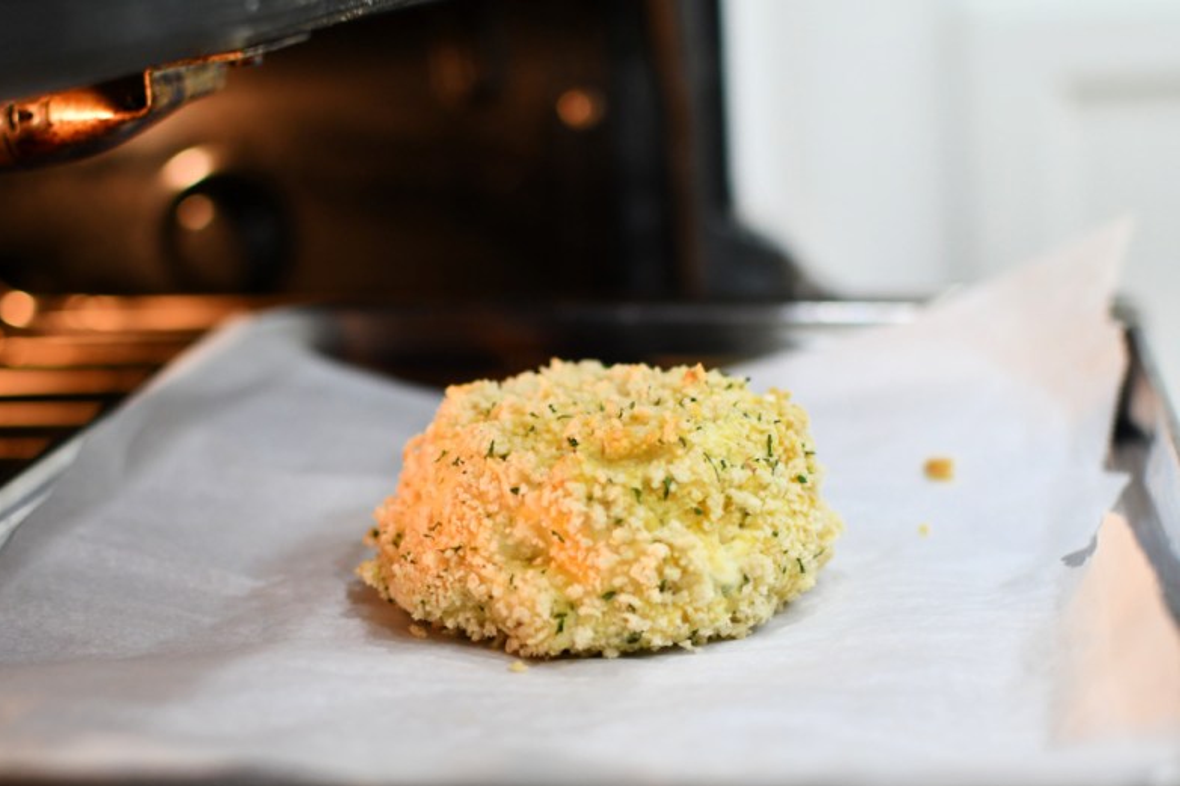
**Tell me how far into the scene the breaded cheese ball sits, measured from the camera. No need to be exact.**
0.53 m

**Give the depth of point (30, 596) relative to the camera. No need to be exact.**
0.55 m

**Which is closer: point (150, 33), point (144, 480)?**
point (150, 33)

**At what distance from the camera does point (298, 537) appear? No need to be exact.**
0.62 m

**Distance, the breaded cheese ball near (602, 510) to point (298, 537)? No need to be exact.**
0.12 m

